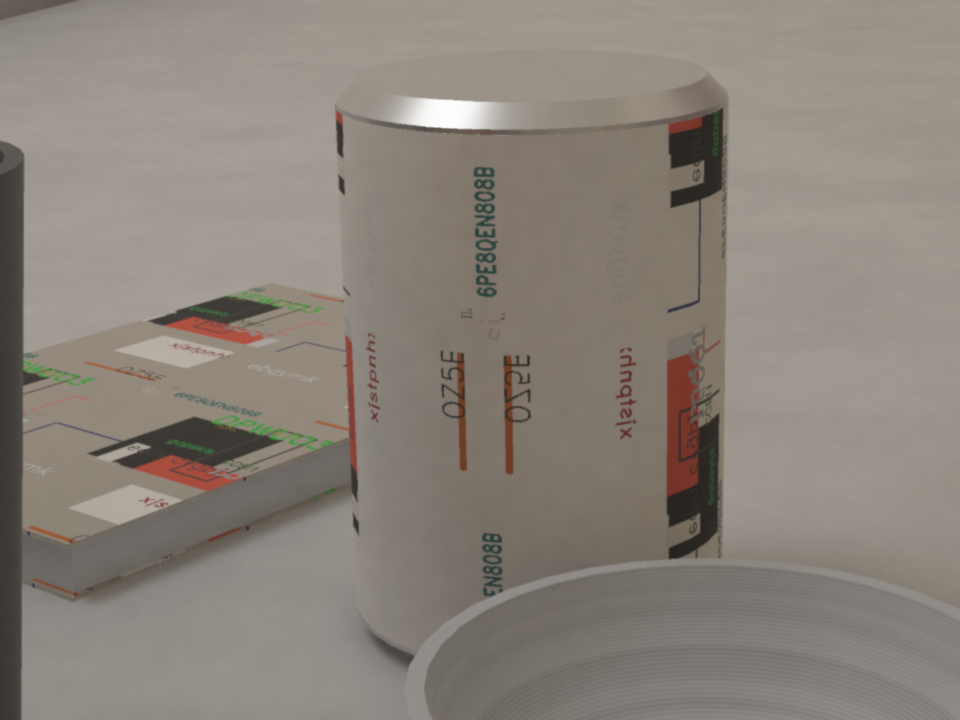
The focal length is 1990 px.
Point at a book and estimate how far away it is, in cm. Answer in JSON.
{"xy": [179, 434], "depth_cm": 48.1}
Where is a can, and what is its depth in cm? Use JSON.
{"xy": [529, 322], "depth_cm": 35.1}
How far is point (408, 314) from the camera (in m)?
0.359
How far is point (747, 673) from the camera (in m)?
0.343
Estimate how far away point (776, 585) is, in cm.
34.5
